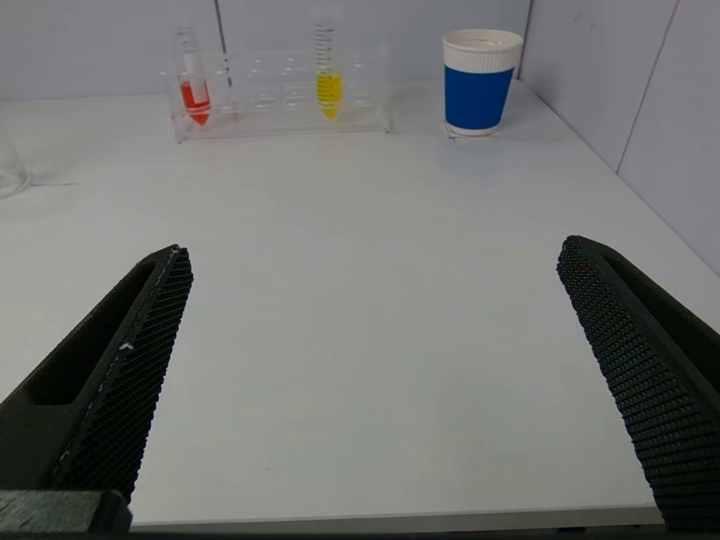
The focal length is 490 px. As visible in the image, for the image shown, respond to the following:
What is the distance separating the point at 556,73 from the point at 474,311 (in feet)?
1.292

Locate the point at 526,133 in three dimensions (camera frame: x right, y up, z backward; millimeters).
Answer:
(177, 146, -530)

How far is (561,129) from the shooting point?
1.765ft

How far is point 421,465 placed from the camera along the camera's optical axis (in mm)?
229

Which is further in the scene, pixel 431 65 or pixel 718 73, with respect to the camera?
pixel 431 65

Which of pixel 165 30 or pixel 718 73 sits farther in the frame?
pixel 165 30

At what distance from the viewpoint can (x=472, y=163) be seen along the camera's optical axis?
0.477 metres

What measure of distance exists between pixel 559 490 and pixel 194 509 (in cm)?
16.3

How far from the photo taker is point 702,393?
0.255ft

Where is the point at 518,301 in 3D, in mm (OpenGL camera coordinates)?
(101, -21, -319)

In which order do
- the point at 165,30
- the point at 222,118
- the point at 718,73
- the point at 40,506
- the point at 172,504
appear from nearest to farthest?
1. the point at 40,506
2. the point at 172,504
3. the point at 718,73
4. the point at 222,118
5. the point at 165,30

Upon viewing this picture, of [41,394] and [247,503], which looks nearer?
[41,394]

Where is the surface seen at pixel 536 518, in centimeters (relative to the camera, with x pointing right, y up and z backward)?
(7.6, -10.7, -21.2)

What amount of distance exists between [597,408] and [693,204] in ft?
0.653

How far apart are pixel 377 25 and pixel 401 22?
3.1 cm

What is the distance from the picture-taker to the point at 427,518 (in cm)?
21.0

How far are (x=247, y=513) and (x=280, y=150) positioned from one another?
378 millimetres

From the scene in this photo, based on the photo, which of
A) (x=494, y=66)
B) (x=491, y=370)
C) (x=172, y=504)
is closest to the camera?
(x=172, y=504)

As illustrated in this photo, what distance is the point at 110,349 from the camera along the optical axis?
86 mm

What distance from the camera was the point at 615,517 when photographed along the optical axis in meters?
0.214

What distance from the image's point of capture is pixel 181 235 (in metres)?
0.384

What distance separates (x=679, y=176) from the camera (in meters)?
0.375

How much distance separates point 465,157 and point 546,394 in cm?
28.7
